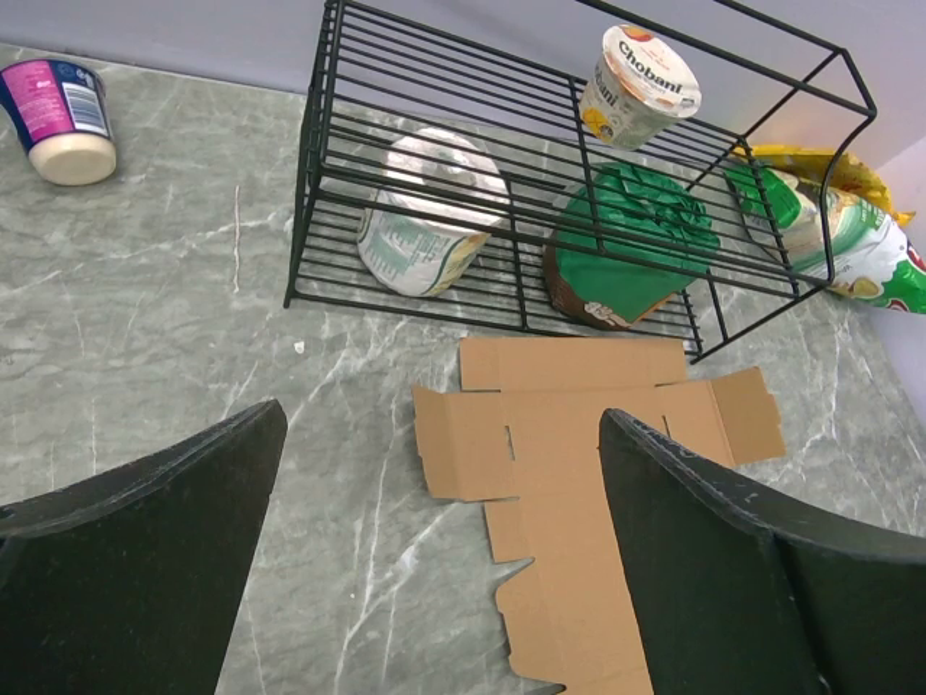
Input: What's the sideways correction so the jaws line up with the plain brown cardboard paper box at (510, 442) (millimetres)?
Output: right by 45 millimetres
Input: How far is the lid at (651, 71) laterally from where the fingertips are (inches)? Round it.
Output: right by 6 inches
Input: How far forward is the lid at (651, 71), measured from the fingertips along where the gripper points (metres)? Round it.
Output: approximately 0.37 metres
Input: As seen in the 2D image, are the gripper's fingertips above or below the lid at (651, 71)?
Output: below
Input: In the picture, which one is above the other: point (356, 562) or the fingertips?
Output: the fingertips
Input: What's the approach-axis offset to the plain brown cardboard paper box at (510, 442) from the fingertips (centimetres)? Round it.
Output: approximately 17 centimetres
